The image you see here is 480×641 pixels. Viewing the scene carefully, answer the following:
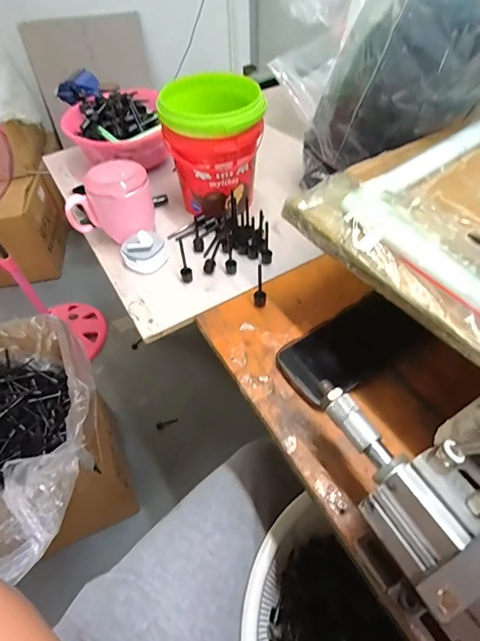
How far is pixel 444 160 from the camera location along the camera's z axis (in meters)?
0.38

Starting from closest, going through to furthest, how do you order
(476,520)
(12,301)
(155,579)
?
1. (476,520)
2. (155,579)
3. (12,301)

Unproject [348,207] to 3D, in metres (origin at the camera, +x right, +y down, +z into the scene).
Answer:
(0.097, -0.101, 0.339)

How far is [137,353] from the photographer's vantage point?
4.252 ft

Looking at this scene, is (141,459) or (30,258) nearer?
(141,459)

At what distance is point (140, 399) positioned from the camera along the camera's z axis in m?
1.19

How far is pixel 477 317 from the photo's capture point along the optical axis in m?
0.26

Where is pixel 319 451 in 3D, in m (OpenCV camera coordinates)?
(0.074, 0.122, 0.354)

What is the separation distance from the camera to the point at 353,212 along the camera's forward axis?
33.4 cm

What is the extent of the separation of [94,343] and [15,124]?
2.622 feet

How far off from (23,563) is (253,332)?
1.555 feet

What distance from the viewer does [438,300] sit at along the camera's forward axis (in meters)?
0.28

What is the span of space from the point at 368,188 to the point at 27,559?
653mm

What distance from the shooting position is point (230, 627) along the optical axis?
1.326 feet

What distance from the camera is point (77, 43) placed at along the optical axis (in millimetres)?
1498

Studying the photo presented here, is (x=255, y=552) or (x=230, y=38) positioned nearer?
(x=255, y=552)

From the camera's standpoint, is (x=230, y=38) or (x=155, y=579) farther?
(x=230, y=38)

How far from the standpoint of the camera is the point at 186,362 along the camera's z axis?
1212 millimetres

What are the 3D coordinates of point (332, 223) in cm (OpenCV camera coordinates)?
(8.2, -8.7, 33.9)

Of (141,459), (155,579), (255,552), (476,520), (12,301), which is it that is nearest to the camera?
(476,520)

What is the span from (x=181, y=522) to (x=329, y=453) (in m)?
0.23

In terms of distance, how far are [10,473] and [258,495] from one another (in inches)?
16.11

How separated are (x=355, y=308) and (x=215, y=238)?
221 mm
